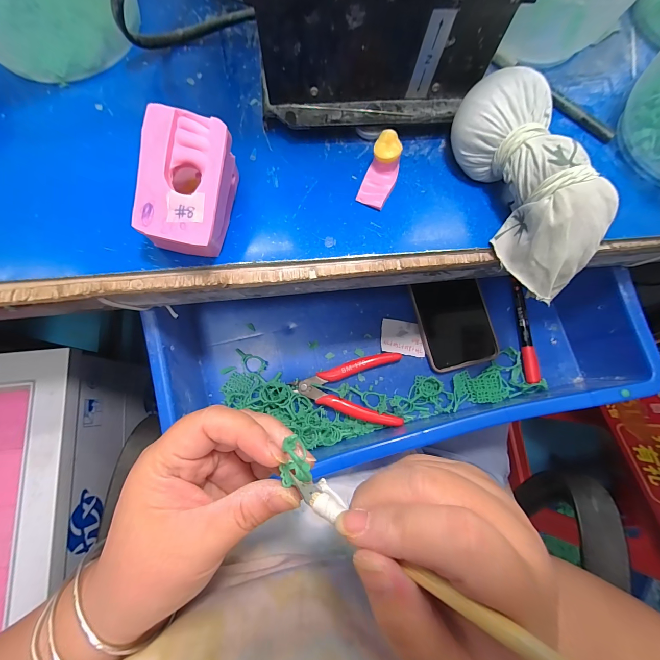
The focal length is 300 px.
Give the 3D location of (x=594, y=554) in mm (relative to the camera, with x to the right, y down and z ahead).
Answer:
(264, 224, 302)

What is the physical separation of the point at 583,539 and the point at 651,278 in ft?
2.386

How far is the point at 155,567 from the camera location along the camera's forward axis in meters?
0.126

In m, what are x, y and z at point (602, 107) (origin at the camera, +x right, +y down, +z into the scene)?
(0.216, -0.176, 0.243)

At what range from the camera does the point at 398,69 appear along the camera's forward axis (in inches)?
7.83

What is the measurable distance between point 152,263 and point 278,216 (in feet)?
0.298

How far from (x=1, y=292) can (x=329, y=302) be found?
0.848 ft

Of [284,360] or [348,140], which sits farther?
[284,360]

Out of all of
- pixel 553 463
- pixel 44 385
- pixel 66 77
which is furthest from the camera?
pixel 553 463

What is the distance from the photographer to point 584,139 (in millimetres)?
236

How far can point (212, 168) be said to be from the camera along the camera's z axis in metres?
0.171

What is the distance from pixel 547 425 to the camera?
913 millimetres

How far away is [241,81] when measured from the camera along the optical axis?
0.783 feet

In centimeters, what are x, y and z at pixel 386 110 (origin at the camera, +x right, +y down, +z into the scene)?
(4.0, -15.8, 21.8)

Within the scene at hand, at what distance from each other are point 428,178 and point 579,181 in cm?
9.0

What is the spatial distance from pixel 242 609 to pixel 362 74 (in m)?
0.331

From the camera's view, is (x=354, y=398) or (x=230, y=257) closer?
(x=230, y=257)

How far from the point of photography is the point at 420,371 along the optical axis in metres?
0.334

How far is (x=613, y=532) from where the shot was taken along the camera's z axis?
30.8 cm

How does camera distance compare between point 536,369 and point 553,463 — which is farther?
point 553,463

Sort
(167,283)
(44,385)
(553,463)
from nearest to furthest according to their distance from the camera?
1. (167,283)
2. (44,385)
3. (553,463)

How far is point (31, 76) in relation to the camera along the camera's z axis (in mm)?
224

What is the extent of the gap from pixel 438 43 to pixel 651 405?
0.504 meters
